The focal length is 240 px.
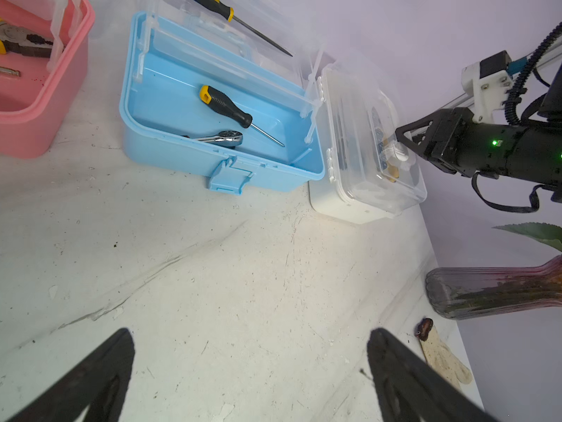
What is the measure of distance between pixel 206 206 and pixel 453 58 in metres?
0.673

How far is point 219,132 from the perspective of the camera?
35.2 centimetres

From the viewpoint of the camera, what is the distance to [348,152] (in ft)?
1.339

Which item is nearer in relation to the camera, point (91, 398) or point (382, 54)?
point (91, 398)

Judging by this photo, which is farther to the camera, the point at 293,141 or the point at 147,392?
the point at 293,141

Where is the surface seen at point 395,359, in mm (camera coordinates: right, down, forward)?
(37, 46, 83)

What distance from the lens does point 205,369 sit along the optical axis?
24.4 cm

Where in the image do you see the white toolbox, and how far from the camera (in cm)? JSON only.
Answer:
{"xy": [342, 206], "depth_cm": 41.1}

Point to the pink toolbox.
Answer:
[14,113]

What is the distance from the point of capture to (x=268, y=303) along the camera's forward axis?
31.5cm

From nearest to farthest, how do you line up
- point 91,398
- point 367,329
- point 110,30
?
point 91,398 → point 110,30 → point 367,329

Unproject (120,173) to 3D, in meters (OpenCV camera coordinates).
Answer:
(-0.183, -0.039, 0.248)

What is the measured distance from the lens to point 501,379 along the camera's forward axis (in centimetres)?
58.1

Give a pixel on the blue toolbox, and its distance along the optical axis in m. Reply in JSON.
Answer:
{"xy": [175, 153], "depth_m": 0.241}

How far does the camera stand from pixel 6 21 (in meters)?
0.208

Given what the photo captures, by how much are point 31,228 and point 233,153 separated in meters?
0.200

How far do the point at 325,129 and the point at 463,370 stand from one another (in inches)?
21.61

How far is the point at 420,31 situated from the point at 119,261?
0.681 metres

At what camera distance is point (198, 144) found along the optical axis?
0.238 m

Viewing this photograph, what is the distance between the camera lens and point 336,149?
40.1 centimetres
